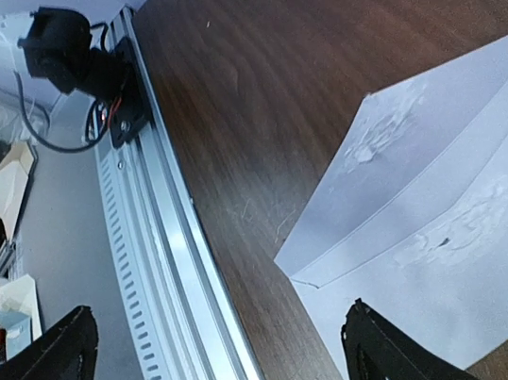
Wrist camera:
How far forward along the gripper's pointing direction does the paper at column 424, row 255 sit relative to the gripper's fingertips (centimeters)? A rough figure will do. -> 5
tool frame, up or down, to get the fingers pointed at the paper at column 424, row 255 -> down
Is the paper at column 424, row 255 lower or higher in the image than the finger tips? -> higher
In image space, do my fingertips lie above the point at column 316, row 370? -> yes
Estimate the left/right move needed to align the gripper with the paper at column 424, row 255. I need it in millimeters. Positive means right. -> 116
